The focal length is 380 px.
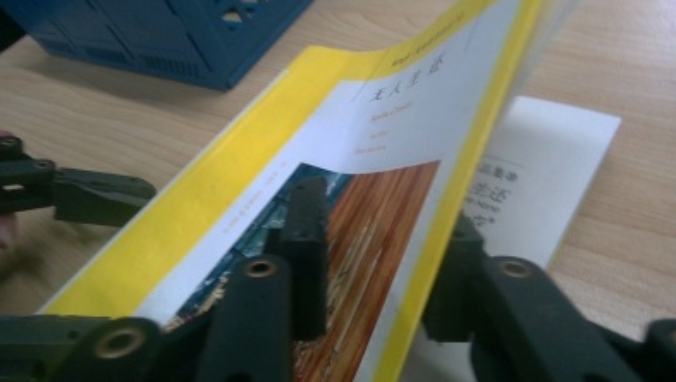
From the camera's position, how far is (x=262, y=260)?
0.231ft

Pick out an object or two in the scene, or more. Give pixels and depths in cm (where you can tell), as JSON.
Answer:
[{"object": "white page", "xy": [554, 169], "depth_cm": 13.3}, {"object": "cover", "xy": [399, 110]}]

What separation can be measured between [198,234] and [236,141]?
1.98 inches

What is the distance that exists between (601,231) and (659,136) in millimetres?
46

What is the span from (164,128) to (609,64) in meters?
0.230

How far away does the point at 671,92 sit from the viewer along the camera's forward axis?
14.3 centimetres

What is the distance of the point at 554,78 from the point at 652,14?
56 millimetres

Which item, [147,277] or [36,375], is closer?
[36,375]

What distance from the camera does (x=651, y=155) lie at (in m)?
0.131

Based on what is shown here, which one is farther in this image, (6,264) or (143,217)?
(6,264)

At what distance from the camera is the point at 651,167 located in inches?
5.05

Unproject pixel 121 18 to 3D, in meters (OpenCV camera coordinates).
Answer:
(-0.129, -0.103, 0.217)

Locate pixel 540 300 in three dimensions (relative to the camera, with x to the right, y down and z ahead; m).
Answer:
(0.033, 0.018, 0.061)

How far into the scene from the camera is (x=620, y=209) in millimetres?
124

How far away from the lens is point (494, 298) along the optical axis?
64 millimetres

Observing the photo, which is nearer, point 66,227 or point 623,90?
point 623,90

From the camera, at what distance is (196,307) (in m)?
0.125

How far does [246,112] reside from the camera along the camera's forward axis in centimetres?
18.7
